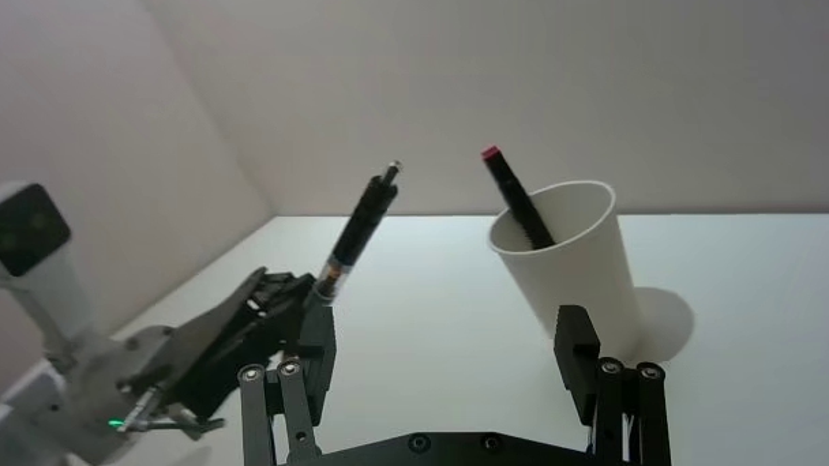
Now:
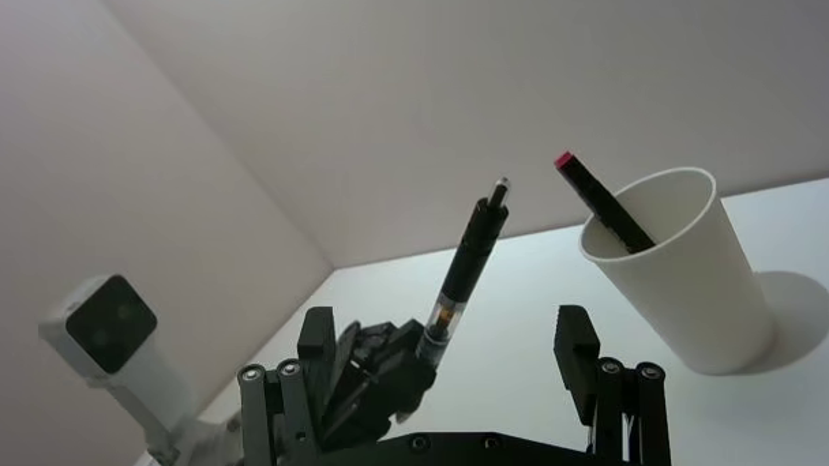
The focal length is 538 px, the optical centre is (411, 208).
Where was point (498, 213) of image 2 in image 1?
[387, 191]
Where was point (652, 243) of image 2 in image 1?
[552, 242]
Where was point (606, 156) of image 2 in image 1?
[541, 154]
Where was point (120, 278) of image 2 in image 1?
[39, 188]
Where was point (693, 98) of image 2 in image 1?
[624, 116]
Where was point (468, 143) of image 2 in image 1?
[418, 117]
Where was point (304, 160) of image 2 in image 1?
[259, 102]
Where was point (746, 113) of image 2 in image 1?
[667, 139]
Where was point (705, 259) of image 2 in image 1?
[590, 265]
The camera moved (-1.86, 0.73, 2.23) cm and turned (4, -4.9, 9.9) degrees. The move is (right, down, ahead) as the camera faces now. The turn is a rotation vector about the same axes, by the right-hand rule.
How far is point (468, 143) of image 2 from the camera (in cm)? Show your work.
In image 1: (418, 117)
Lens distortion: small
With the camera's turn undone = (418, 117) rotated by (-4, 4.9, -9.9) degrees = (451, 151)
Shift in x = 451 - 468 = -17 px
Pixels from centre = 451 - 411 = 40 px
Depth = (focal length * move right - pixels from centre * move ahead) / shift = (538 * (-1.86) - 40 * 2.23) / (-17) = (-1000.68 - 89.2) / (-17) = -1089.88 / (-17) = 64.1 cm
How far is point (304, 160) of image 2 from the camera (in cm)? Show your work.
In image 1: (259, 102)
Lens distortion: small
With the camera's turn undone = (259, 102) rotated by (-4, 4.9, -9.9) degrees = (296, 165)
Shift in x = 296 - 304 = -8 px, too small to triangulate
Estimated depth: about 88.7 cm
